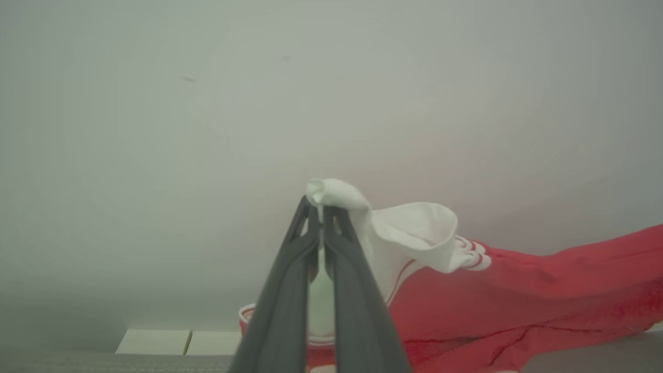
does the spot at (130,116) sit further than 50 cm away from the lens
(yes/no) No
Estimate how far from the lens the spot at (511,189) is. That's 28.3 cm.
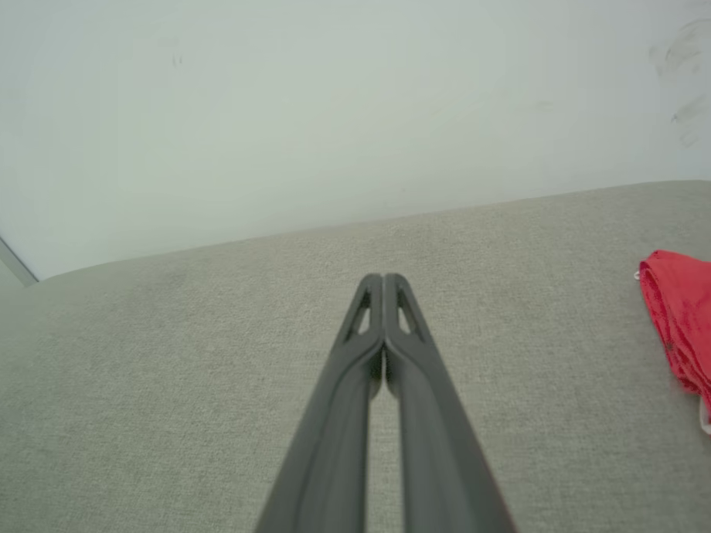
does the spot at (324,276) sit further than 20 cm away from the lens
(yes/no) Yes
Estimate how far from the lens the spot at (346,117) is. That's 61.7 cm.
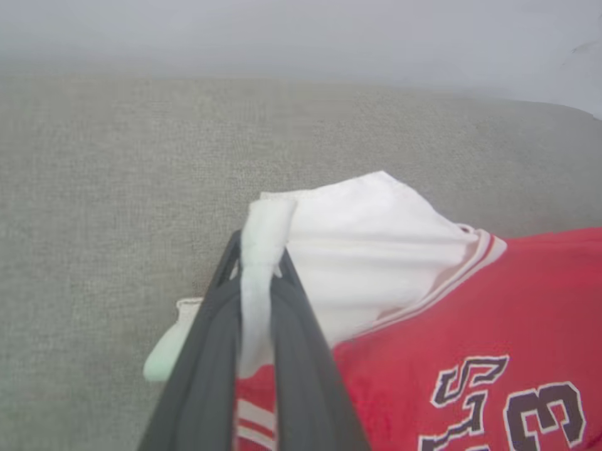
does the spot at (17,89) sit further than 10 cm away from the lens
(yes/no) Yes
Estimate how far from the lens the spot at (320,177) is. That's 27.9 cm.
